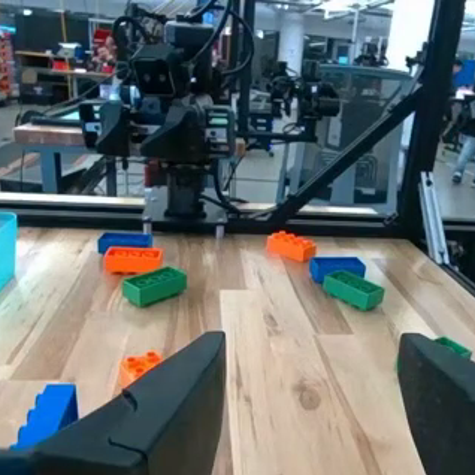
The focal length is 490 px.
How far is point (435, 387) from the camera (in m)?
0.088
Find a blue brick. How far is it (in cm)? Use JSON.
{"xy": [112, 239], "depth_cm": 63.7}
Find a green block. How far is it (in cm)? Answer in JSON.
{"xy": [357, 292], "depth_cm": 54.1}
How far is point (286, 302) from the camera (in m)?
0.547
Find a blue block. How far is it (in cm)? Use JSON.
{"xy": [324, 266], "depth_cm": 59.6}
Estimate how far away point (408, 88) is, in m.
0.717
